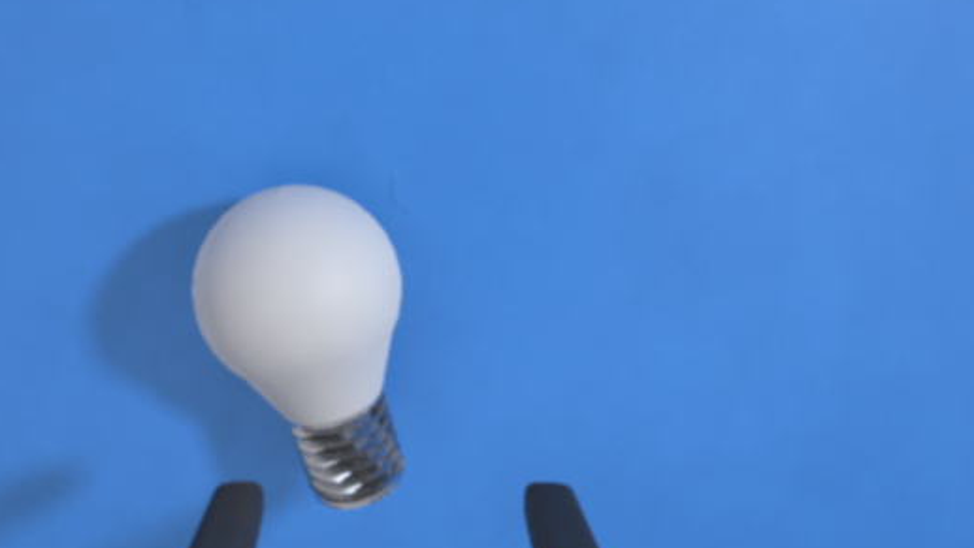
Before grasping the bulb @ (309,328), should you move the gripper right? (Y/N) N.
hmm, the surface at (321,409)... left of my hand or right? left
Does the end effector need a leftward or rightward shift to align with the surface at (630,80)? right
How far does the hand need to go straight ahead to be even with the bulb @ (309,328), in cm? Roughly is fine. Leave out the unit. 1
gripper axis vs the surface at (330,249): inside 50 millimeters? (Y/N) Y.
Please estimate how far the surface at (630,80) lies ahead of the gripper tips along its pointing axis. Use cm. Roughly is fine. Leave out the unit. 4
